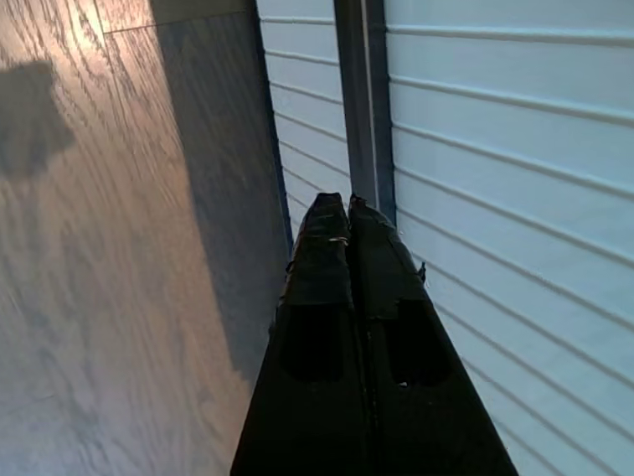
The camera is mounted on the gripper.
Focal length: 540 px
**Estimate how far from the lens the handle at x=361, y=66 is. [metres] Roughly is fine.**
0.24 metres

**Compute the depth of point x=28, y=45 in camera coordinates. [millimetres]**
403 millimetres

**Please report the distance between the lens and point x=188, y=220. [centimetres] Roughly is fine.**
51 centimetres

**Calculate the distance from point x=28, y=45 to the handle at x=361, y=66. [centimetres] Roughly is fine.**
30 centimetres

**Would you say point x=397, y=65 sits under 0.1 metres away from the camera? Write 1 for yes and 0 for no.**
0

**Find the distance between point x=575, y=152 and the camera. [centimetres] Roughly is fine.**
17 centimetres

